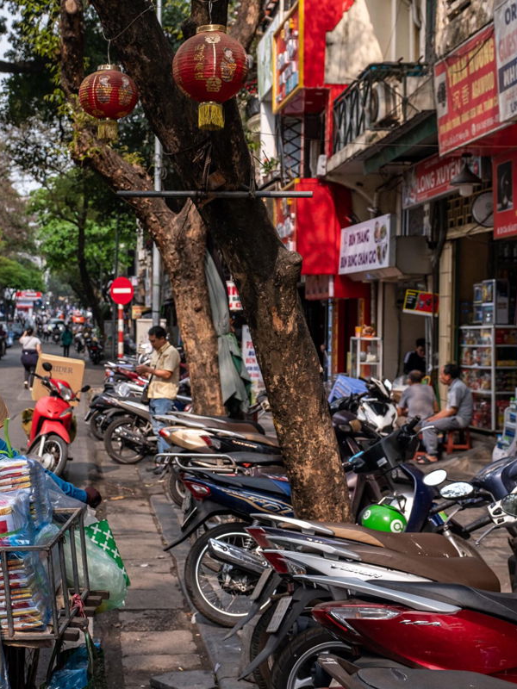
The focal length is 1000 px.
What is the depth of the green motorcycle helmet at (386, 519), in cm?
601.2
